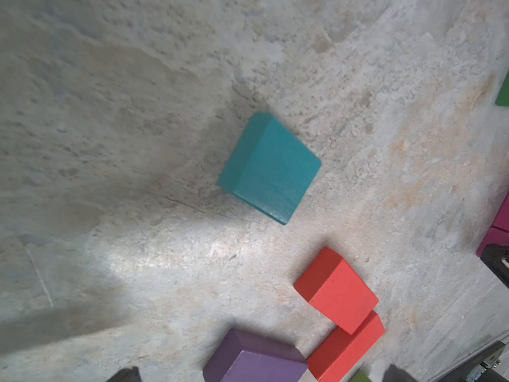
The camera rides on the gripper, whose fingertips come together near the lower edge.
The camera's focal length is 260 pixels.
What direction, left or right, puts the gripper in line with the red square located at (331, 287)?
right
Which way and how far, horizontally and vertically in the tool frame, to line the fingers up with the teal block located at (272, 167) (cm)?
right 0.3 cm, up 6.4 cm
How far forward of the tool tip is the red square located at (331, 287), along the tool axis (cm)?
roughly 5.1 cm
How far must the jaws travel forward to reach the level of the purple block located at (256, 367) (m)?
roughly 0.030 m
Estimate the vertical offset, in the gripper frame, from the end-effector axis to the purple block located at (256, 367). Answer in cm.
down 3.4 cm
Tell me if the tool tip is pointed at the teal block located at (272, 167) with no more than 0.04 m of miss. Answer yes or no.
no
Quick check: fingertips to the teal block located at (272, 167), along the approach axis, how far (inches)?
roughly 1.2 in
